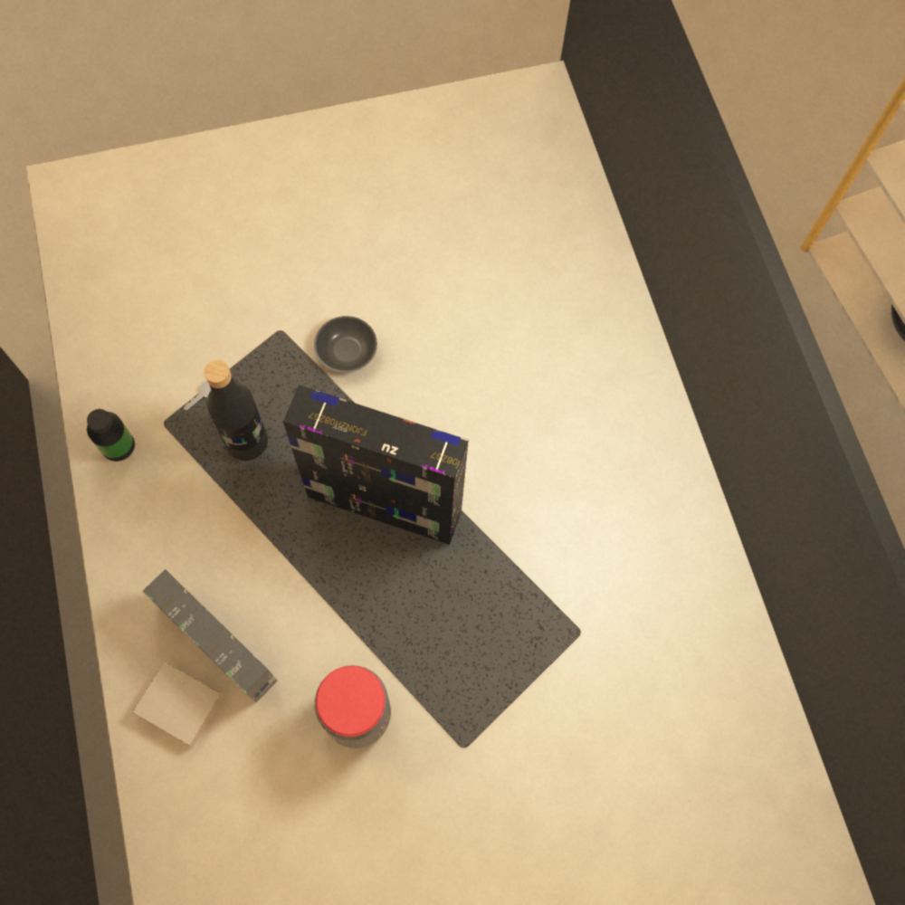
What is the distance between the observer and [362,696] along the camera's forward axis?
1262 millimetres

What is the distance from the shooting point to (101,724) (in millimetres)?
2036

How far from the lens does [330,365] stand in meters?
1.535

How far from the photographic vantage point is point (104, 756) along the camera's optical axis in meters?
2.015

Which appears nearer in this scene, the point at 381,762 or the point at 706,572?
the point at 381,762

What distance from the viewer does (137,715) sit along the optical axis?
1346mm

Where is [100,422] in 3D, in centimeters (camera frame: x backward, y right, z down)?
(-140.6, -46.6, -4.0)

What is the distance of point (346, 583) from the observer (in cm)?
143.4

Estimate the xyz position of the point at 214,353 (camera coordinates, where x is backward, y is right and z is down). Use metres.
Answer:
(-1.552, -0.347, -0.145)

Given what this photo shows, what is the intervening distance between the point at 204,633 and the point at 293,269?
58.0 cm

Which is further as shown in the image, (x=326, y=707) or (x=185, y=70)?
(x=185, y=70)

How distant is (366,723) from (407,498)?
276 mm

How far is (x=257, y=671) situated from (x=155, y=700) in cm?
15.4

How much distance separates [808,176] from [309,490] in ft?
5.428

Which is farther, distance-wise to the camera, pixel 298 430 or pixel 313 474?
pixel 313 474

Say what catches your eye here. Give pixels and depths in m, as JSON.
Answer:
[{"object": "box", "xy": [377, 463], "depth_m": 1.242}]

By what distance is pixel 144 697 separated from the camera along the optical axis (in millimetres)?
1354

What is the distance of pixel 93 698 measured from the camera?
6.736ft
